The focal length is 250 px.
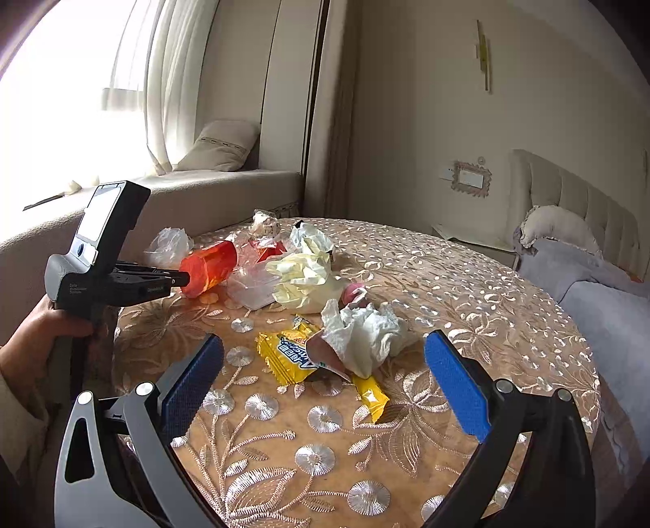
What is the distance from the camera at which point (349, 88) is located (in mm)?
1023

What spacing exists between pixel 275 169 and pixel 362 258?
897 mm

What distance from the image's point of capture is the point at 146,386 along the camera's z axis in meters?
0.06

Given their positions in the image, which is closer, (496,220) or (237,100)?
(237,100)

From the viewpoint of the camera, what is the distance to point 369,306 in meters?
0.23

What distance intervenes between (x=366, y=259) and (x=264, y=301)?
0.22 m

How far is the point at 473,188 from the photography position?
1312mm

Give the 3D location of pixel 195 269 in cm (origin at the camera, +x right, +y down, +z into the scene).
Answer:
(-14.0, 0.3, 24.7)

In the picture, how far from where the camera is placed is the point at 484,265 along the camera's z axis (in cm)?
49.4

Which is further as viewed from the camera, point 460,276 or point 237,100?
point 237,100

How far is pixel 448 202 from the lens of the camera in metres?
1.39

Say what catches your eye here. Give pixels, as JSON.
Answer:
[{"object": "window seat", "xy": [219, 191]}, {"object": "bed", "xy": [601, 276]}]

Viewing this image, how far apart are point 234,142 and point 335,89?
54.3 cm

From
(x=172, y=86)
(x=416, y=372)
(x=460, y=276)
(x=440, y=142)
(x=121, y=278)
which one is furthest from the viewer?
(x=440, y=142)

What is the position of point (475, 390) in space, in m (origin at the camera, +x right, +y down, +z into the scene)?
(0.050, 0.041, 0.065)

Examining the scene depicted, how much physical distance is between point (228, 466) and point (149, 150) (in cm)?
128.9

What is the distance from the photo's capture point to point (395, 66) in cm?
113.0

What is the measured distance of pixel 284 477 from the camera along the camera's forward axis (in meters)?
0.10
